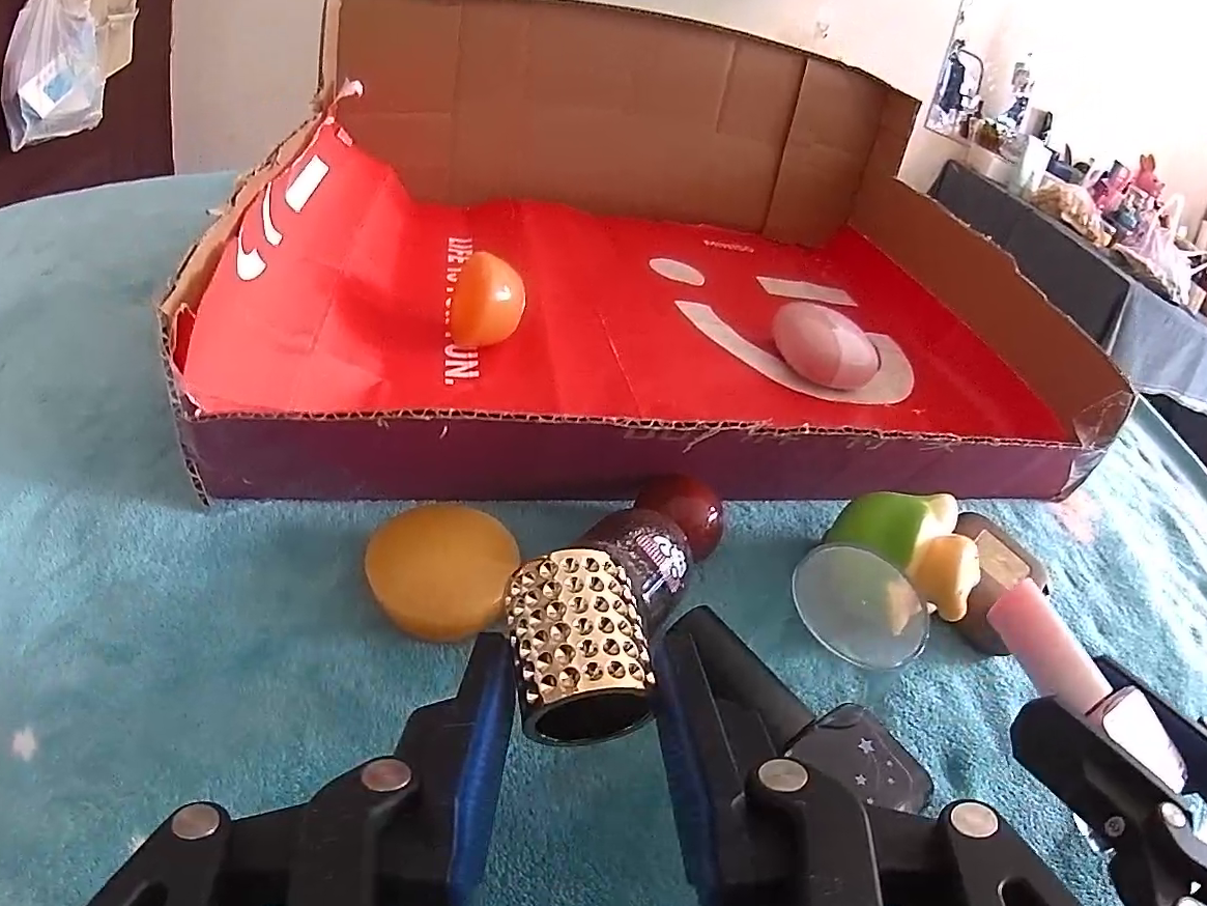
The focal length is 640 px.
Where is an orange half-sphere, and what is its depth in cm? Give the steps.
Location: (490, 298)
Opposite edges: (452, 294), (523, 311)
Span in the image = √((523 − 452)² + (311 − 294)²) = 73 px
Physical span ≈ 2.8 cm
Depth = focal length × physical span / span in the image = 640 × 2.8 / 73 = 24.5 cm
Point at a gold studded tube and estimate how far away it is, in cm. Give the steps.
Location: (571, 606)
Opposite edges: (563, 548), (594, 742)
Span in the image = √((594 − 563)² + (742 − 548)²) = 196 px
Physical span ≈ 3.8 cm
Depth = focal length × physical span / span in the image = 640 × 3.8 / 196 = 12.4 cm
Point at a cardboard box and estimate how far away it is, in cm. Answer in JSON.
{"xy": [605, 111], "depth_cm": 33.4}
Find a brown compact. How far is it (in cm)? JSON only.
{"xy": [1002, 560], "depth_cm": 18.3}
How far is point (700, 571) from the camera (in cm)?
18.2
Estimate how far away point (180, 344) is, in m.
0.133
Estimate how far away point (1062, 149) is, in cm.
115.7
